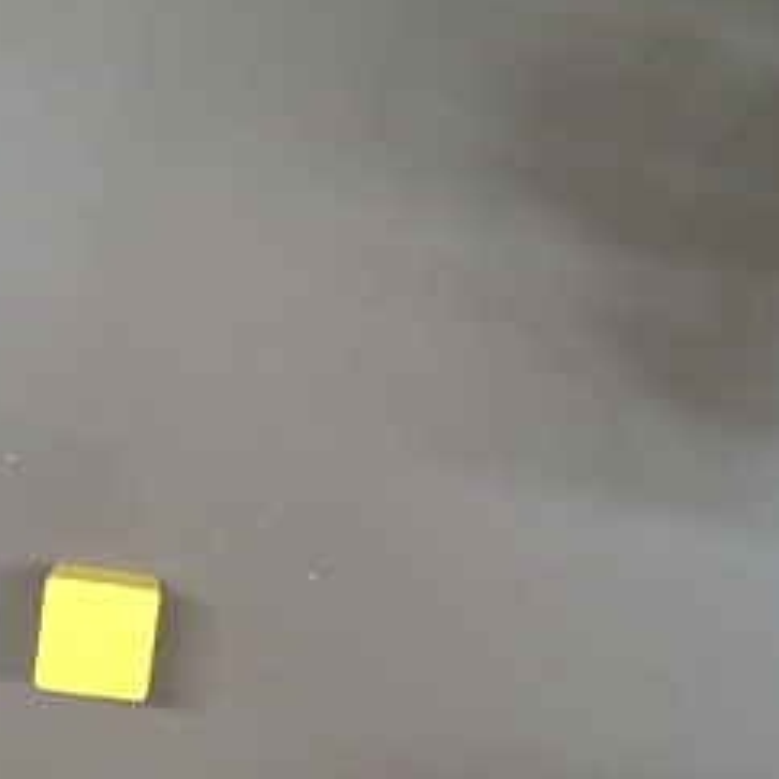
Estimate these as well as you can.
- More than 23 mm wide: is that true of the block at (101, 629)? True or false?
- True.
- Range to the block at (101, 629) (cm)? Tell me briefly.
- The block at (101, 629) has a depth from the camera of 53.8 cm.
